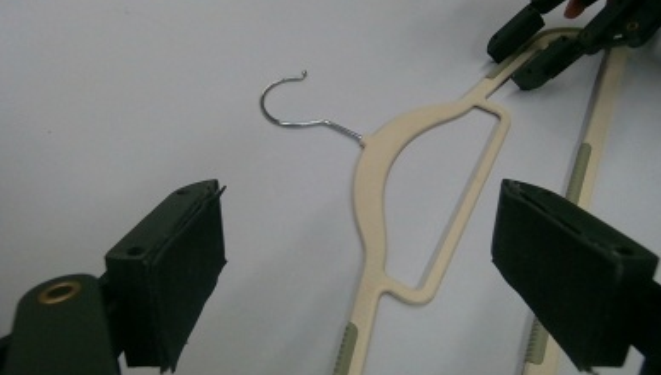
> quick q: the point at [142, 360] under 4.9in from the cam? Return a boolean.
true
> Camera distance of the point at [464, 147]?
9.2in
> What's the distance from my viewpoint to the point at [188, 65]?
10.3in
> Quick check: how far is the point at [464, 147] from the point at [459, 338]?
4.6in
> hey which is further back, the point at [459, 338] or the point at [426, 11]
the point at [426, 11]
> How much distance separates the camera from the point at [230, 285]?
6.9in
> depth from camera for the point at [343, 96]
10.0in
